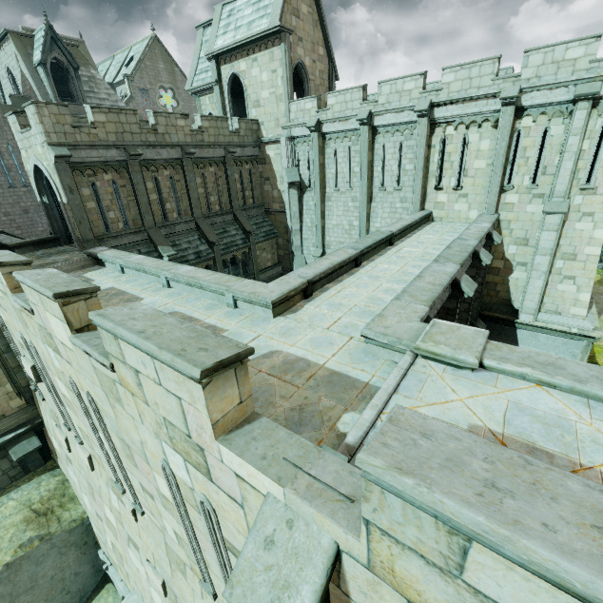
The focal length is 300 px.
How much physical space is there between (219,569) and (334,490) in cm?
391

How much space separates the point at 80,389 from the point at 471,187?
18084 millimetres

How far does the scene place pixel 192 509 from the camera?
4703mm

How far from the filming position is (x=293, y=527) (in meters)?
2.60

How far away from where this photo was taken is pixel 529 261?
1522 cm

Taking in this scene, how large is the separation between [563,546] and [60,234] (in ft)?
69.1

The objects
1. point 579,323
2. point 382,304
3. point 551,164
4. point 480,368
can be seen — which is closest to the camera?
point 480,368

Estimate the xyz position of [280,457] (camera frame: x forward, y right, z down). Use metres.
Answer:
(2.94, -0.21, 1.51)

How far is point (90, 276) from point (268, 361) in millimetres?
9970

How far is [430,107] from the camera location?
15172 mm

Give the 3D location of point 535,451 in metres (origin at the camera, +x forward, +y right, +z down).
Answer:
(3.52, 2.70, 1.73)

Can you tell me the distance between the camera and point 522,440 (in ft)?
12.0

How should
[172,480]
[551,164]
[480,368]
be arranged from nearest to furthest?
[172,480], [480,368], [551,164]

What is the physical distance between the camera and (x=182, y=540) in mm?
6094

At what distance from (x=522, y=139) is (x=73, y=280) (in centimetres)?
1788

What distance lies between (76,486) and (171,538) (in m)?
8.34

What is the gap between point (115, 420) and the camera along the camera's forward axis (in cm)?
564

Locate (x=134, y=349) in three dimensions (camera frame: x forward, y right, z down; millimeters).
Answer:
(3575, -1962, 566)

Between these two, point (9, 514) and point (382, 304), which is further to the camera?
point (9, 514)

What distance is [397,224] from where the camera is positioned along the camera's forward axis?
46.6ft

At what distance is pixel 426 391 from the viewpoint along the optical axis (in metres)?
4.51

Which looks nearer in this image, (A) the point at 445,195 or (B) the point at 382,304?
(B) the point at 382,304

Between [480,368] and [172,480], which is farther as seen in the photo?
[480,368]
